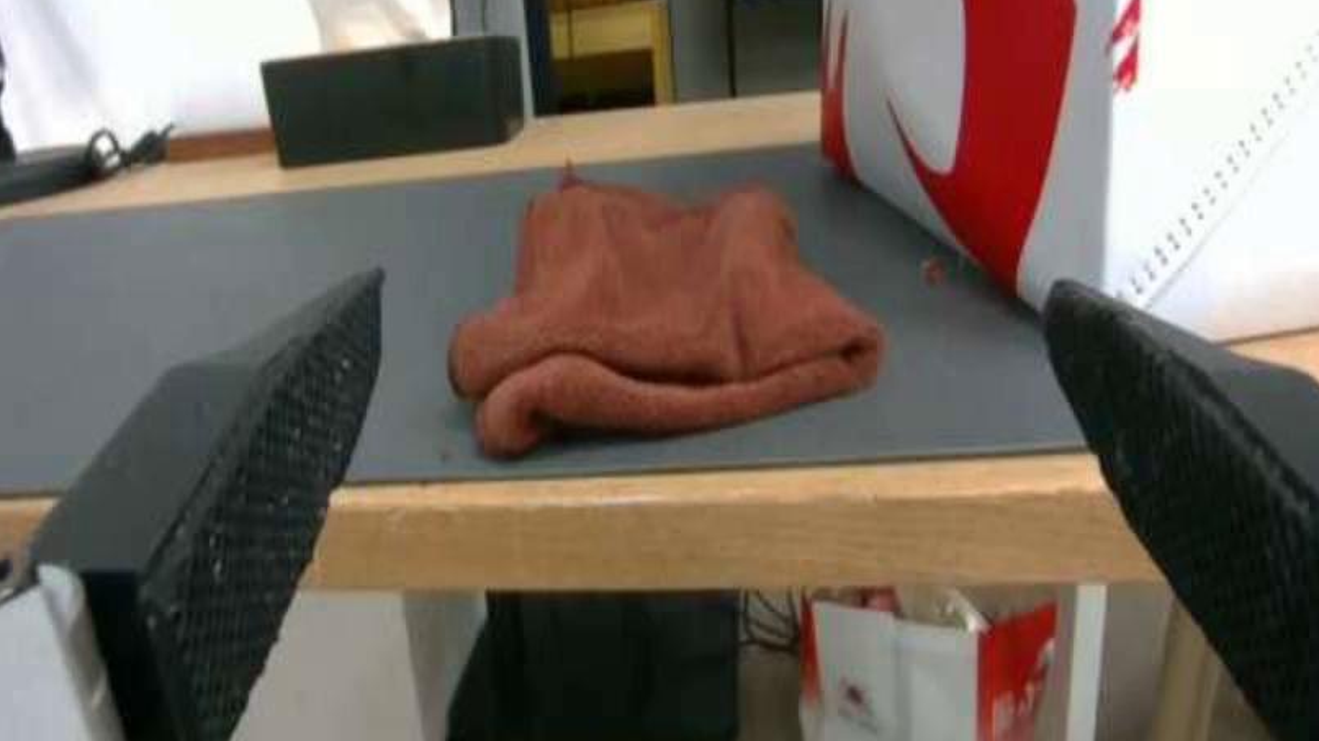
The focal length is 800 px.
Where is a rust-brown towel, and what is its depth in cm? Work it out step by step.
Pixel: (660, 326)
Edges: (457, 326), (822, 277)
Apparent span = √((822 - 457)² + (326 - 277)²) = 368 px
Physical span ≈ 12.3 cm
Depth = focal length × physical span / apparent span = 800 × 12.3 / 368 = 26.7 cm
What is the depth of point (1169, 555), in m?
0.10
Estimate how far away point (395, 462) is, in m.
0.24
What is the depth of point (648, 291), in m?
0.28
